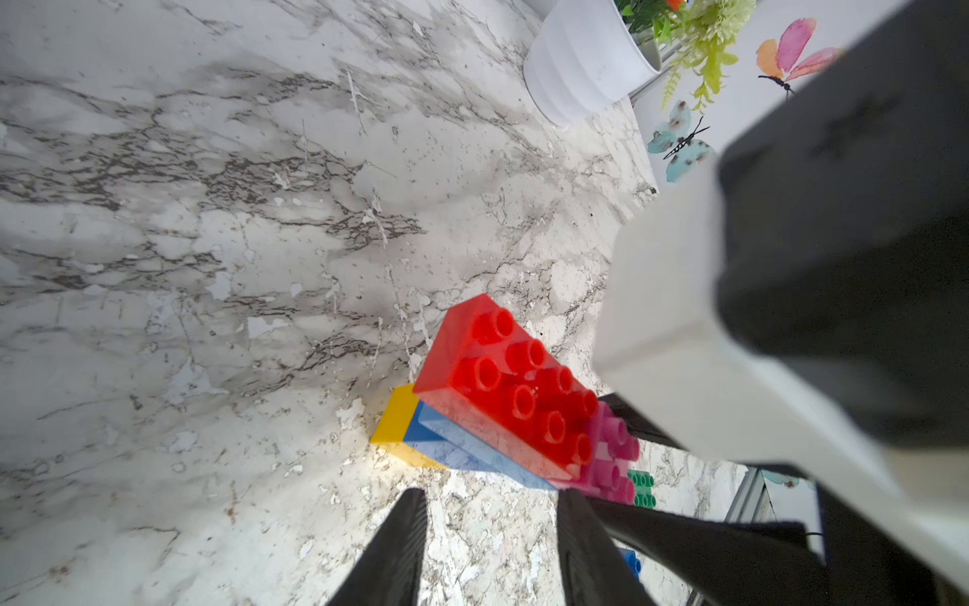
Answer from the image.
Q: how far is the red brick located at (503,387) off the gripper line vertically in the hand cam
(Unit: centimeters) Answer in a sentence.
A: Shift 2.3cm up to line up.
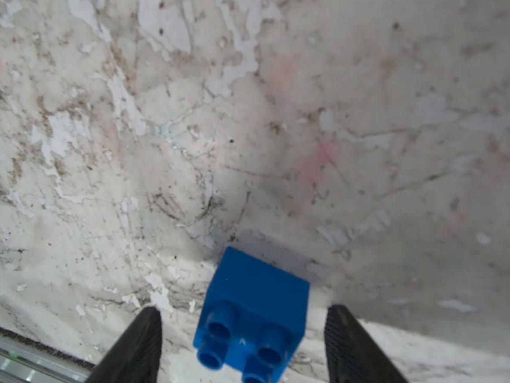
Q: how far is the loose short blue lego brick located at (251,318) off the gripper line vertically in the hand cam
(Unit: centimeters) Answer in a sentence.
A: Shift 0.8cm up to line up.
